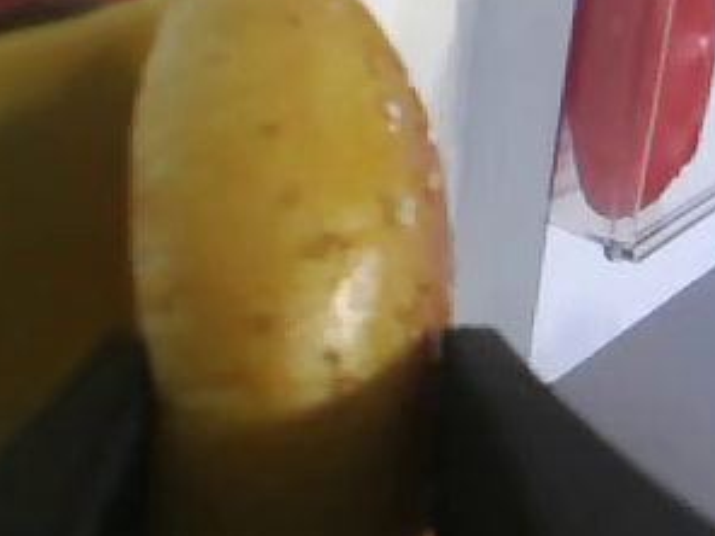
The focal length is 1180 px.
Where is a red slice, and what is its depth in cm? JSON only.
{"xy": [648, 10], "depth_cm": 29.4}
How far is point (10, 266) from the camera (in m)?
0.136
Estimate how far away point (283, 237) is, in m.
0.100
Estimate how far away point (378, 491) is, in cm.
10.4
